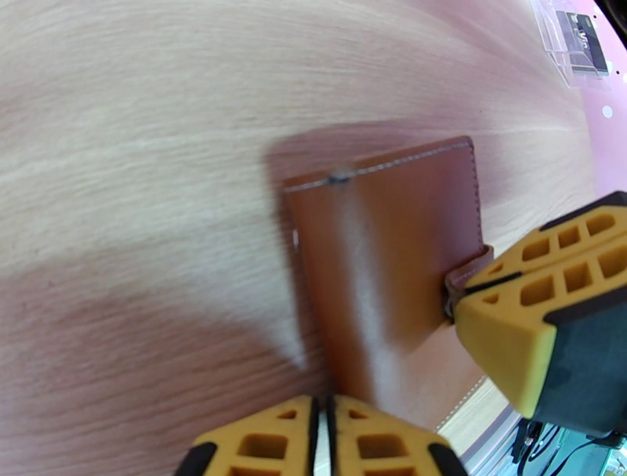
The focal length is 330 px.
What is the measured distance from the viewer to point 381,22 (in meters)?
0.098

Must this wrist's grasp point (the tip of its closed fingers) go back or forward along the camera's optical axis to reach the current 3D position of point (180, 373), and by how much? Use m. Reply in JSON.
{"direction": "back", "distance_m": 0.019}

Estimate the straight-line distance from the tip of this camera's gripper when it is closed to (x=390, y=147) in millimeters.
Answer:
84

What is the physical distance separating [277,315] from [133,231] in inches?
1.66

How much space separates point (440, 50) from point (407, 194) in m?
0.083

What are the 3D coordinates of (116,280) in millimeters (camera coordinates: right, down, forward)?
(-44, 8, 62)

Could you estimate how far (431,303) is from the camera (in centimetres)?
9.8

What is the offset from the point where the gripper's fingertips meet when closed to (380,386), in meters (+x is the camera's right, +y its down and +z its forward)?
(0.017, -0.005, 0.002)

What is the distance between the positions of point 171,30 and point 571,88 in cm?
46.4

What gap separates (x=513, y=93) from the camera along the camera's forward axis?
16.1 cm

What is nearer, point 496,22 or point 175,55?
point 175,55

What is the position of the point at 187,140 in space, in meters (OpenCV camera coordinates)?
(-0.030, -0.024, 0.069)

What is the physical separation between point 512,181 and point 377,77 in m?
0.107

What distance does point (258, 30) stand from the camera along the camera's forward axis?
0.245ft

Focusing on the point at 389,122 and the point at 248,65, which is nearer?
the point at 248,65

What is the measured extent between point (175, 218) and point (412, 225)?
0.062 m

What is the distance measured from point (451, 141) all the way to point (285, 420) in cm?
9.6

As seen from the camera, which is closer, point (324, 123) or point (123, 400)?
point (123, 400)

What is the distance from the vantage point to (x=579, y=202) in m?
0.275

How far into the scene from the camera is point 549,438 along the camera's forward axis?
10.06 inches

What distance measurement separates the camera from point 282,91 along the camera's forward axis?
8.1 centimetres

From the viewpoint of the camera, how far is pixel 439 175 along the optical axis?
0.309ft

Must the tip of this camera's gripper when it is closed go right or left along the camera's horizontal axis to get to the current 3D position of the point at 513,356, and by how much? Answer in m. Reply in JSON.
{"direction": "right", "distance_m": 0.046}

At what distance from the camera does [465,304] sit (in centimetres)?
8.7

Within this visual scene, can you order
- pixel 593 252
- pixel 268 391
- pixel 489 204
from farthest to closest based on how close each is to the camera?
1. pixel 489 204
2. pixel 268 391
3. pixel 593 252

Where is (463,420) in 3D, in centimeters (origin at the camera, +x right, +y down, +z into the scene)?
(8.1, 9.7, 14.9)

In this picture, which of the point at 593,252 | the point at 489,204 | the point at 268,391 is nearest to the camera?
the point at 593,252
